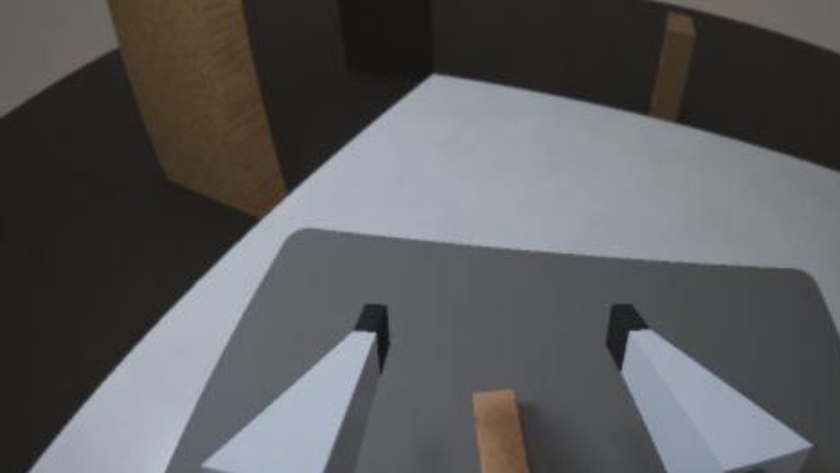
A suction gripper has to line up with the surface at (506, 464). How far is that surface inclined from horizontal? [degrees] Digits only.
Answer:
0
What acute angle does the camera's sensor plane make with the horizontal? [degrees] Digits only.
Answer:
47
